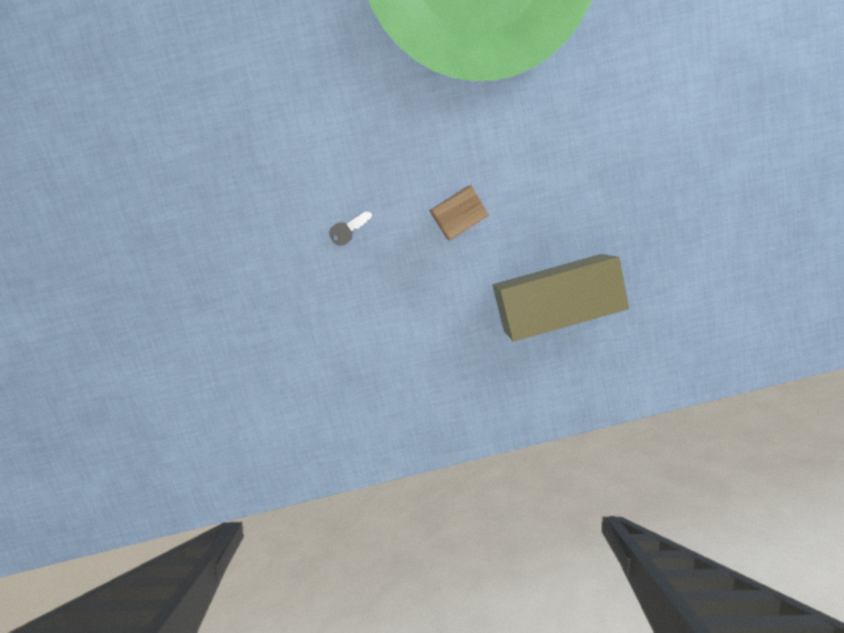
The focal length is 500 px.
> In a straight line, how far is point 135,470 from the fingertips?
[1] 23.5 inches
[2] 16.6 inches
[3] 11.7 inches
2
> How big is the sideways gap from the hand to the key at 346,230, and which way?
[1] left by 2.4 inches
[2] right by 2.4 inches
1
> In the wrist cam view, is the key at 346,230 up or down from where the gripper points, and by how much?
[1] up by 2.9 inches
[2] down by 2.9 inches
1
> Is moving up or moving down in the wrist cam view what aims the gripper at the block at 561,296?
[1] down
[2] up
2
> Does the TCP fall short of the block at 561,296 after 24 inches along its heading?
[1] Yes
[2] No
2
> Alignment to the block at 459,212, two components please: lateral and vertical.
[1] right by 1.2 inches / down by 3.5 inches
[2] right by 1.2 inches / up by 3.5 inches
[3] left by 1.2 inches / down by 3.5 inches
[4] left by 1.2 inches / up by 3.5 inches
2
